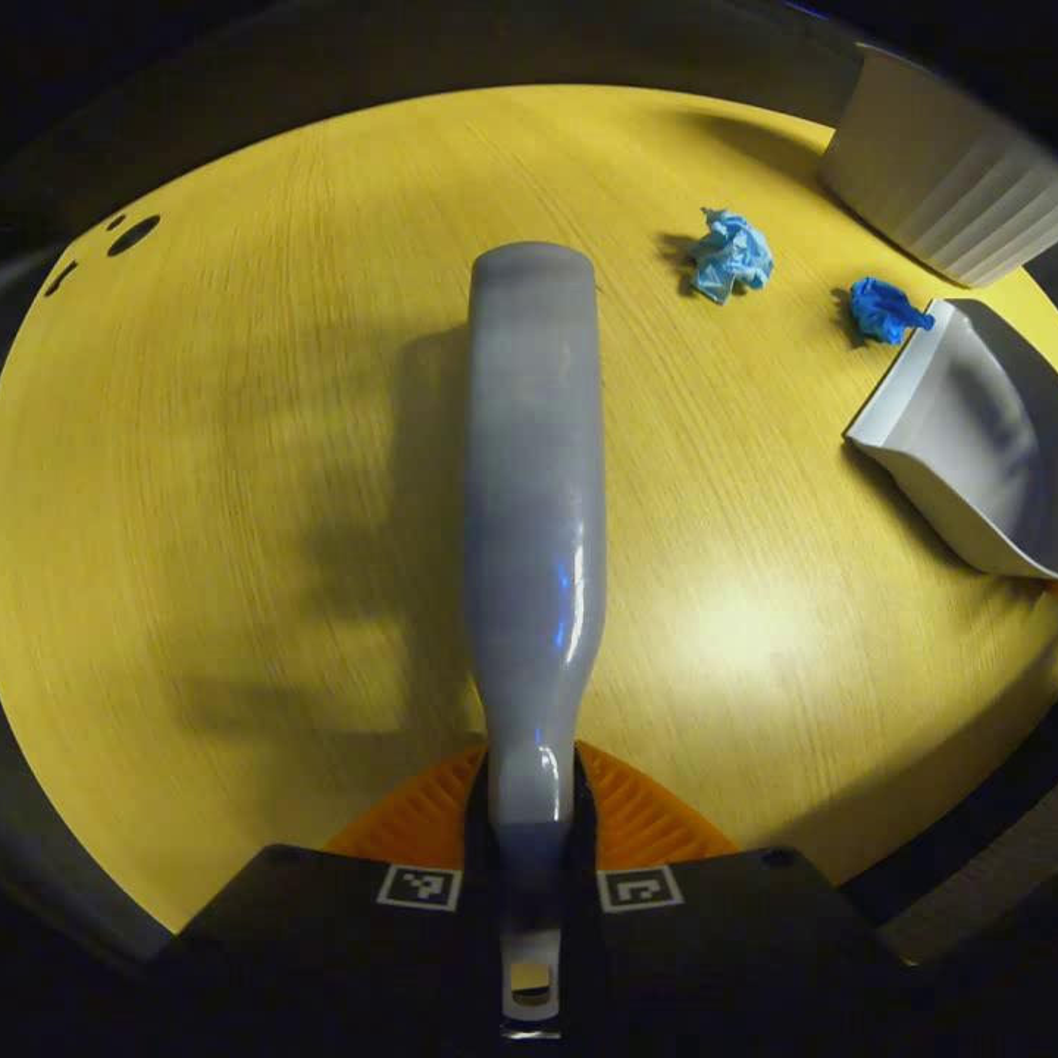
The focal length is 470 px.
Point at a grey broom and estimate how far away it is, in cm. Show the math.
Location: (537, 469)
Edges: (469, 642), (598, 642)
Apparent size = 598 - 469 = 129 px
Physical size ≈ 2.7 cm
Distance = focal length × physical size / apparent size = 470 × 2.7 / 129 = 9.8 cm
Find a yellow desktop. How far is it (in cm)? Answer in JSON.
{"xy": [212, 484], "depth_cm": 15.8}
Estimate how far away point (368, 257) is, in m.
0.174
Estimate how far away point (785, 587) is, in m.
0.174
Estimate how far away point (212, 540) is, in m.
0.156
